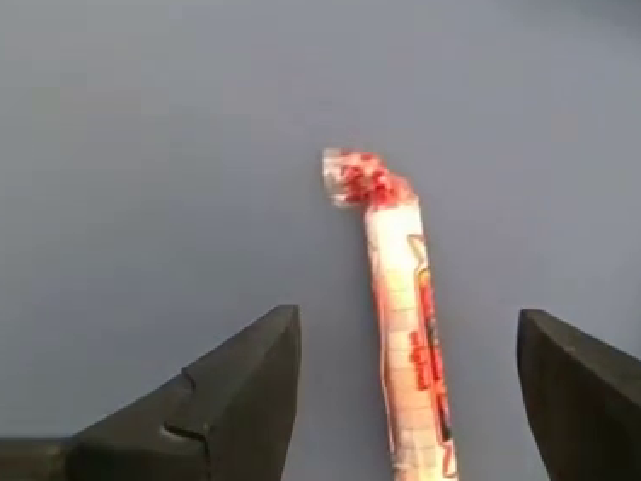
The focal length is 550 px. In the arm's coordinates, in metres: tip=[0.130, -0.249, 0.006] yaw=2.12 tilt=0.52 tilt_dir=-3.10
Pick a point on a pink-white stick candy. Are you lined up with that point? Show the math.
Pink-white stick candy: pixel (413, 333)
Spot straight below the gripper: (406, 324)
Offset right in the image ≈ 0.001 m
Offset up in the image ≈ -0.002 m
Image right, in the arm's axes = (cos(yaw), sin(yaw)) = (cos(2.12), sin(2.12)) = (-0.522, 0.853)
Image up, in the arm's axes = (-sin(yaw), cos(yaw)) = (-0.853, -0.522)
Move = offset right × image right + offset up × image up = 0.001 × (-0.522, 0.853) + (-0.002) × (-0.853, -0.522) = (0.001, 0.002) m
Target = tip + move = (0.130, -0.249) + (0.001, 0.002) = (0.131, -0.247) m
Distance to move = √(0.001² + 0.002²) = 0.002 m
Lined up (within 0.02 m)? 0.002 < 0.02, so yes
